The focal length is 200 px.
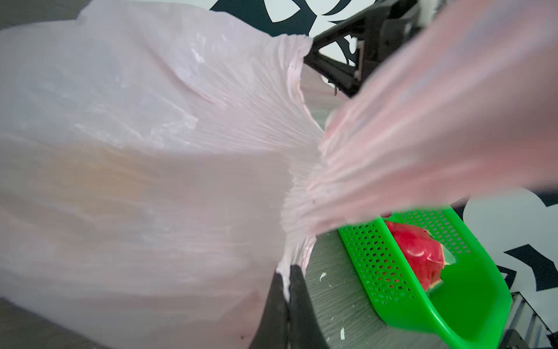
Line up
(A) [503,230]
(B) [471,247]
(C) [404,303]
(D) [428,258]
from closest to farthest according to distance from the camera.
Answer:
(C) [404,303]
(D) [428,258]
(B) [471,247]
(A) [503,230]

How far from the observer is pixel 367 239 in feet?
0.878

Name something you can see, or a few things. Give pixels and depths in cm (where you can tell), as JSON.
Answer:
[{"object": "plastic bag", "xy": [437, 99]}, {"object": "green basket", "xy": [471, 302], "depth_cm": 29.1}]

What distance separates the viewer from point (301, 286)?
80 mm

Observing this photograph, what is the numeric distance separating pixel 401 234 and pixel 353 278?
0.305ft

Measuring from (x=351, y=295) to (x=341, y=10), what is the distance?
2.335ft

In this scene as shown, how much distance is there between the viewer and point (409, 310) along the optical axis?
0.219 m

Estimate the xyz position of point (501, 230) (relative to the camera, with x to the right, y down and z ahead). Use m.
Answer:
(0.675, 0.178, 0.598)

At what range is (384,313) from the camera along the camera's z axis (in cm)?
26.0

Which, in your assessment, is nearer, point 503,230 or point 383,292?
point 383,292

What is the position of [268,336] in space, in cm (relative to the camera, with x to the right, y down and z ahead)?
(-0.4, 4.7, 5.9)

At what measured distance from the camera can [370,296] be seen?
0.908ft

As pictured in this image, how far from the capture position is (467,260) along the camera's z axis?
35.4 centimetres

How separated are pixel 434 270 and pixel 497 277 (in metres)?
0.153

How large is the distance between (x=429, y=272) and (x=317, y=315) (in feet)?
0.545

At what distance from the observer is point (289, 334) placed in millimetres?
63

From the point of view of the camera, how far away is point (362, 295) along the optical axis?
280 millimetres

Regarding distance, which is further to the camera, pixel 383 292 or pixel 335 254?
pixel 335 254
